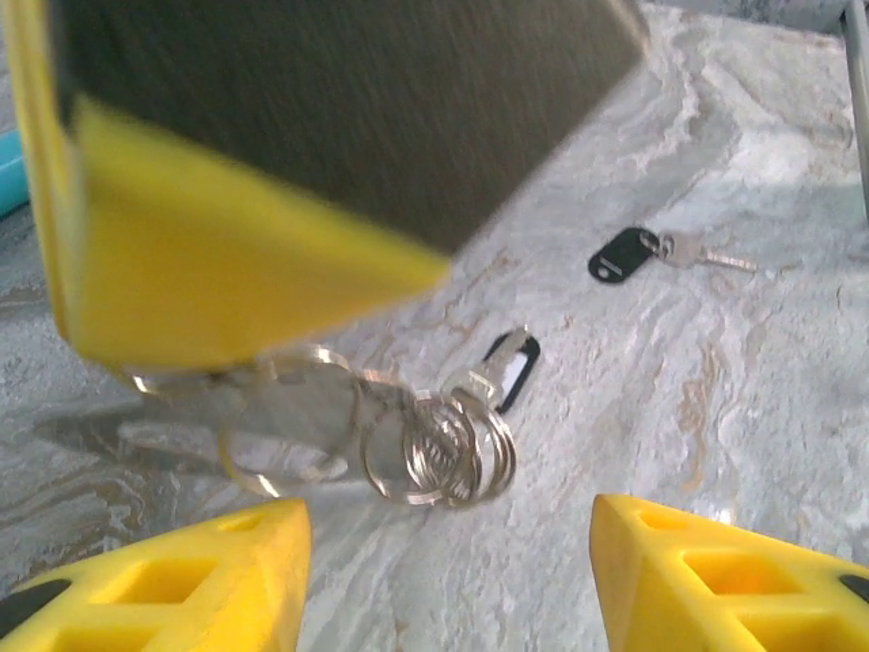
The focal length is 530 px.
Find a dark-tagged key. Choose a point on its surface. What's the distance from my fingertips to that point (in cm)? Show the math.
Where the fingertips would meet: at (448, 527), depth: about 9.3 cm
Dark-tagged key: at (632, 247), depth: about 28.9 cm
Forward = object depth - fingertip depth = 28.9 - 9.3 = 19.6 cm
Right of the fingertips: about 10.2 cm
Down from the fingertips: about -7.8 cm
Total distance = sqrt(forward^2 + right^2 + down^2) = sqrt(19.6^2 + 10.2^2 + (-7.8)^2) = 23.4 cm
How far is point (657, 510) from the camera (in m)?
0.083
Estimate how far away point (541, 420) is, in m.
0.228
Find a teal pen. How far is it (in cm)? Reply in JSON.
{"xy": [14, 177], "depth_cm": 28.5}
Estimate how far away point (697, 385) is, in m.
0.240
